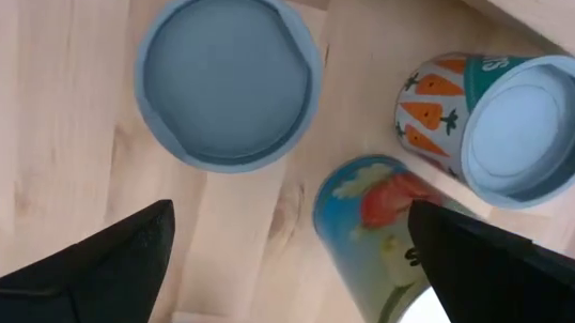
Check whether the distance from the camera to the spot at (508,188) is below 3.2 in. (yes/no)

No.

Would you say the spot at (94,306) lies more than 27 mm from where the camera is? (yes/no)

Yes.

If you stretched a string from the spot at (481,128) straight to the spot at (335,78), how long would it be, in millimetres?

72

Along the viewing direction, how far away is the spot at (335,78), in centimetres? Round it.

18

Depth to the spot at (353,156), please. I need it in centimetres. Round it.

20

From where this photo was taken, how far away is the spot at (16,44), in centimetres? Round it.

15

